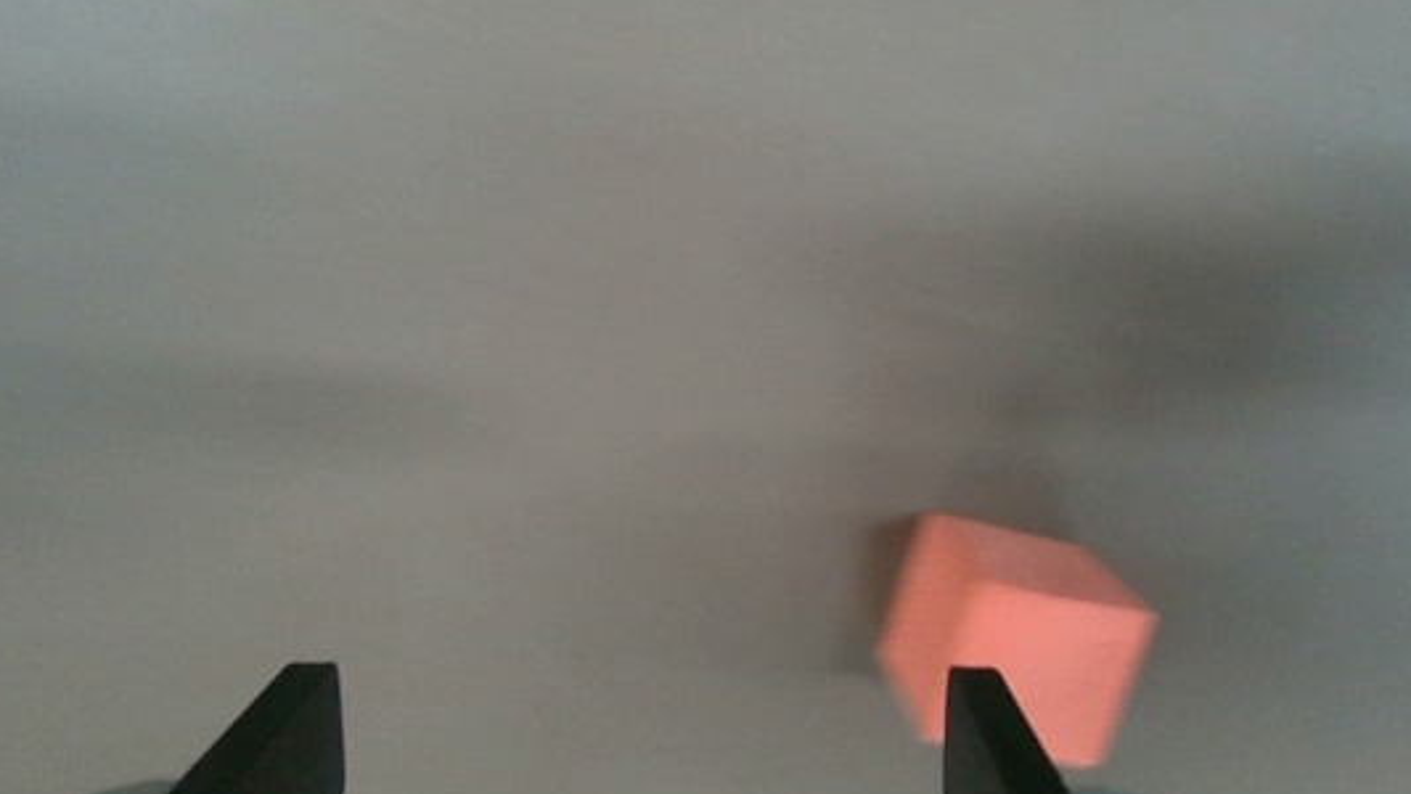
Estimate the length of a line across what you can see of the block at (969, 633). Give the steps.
Actual size ~ 9.9 cm
Endpoints: (874, 617), (1142, 663)
Apparent size = sqrt((1142 - 874)**2 + (663 - 617)**2) = 272 px
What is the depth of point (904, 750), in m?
0.41
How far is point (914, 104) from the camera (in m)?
0.35
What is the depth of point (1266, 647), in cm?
41.0
